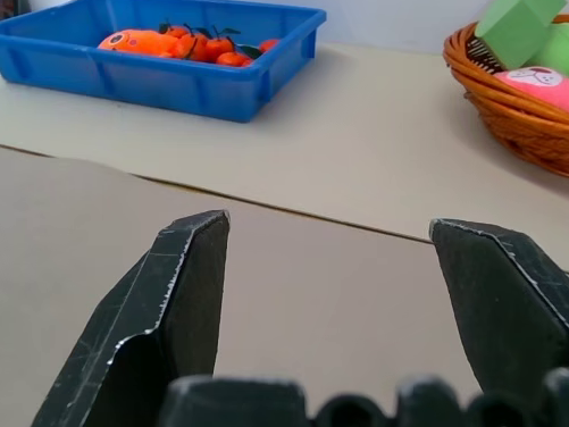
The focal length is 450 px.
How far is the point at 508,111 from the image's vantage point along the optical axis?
0.333 meters

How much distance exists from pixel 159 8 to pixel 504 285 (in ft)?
2.278

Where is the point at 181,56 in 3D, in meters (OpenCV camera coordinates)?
(-0.120, -0.183, 0.527)

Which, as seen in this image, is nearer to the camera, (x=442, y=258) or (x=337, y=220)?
(x=442, y=258)

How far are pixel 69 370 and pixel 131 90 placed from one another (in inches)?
17.85

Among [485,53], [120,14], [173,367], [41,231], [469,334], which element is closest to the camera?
[173,367]

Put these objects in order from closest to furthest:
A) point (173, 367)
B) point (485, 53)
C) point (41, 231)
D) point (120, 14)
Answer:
point (173, 367) → point (41, 231) → point (485, 53) → point (120, 14)

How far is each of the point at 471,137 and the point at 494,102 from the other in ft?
0.197

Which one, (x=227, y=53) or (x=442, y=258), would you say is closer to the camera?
(x=442, y=258)

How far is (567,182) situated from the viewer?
0.339m

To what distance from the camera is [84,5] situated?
2.119 feet

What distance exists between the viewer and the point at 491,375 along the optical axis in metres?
0.076

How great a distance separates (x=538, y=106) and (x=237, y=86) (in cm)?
25.3

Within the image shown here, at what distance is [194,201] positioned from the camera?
0.335 m

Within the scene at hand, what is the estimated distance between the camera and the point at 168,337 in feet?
0.205

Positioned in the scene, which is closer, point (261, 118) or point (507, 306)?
point (507, 306)

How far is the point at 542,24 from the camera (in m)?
0.408

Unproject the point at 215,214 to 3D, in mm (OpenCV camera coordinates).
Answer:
(-14, 0, 94)

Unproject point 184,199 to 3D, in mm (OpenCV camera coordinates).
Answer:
(-74, -11, 338)

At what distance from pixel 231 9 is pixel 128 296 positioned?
2.030ft

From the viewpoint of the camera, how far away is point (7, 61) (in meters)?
0.510

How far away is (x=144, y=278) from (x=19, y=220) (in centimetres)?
29.9

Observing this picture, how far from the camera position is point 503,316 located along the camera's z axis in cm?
7.3
